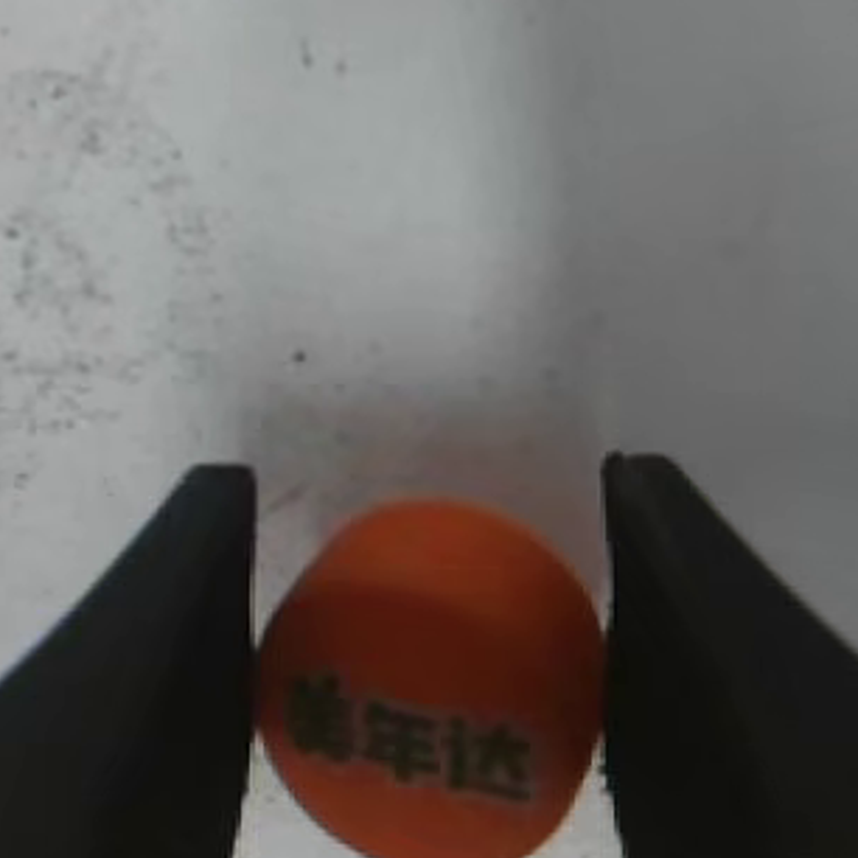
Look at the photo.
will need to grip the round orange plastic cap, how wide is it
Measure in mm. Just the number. 26
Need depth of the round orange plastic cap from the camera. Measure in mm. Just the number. 104
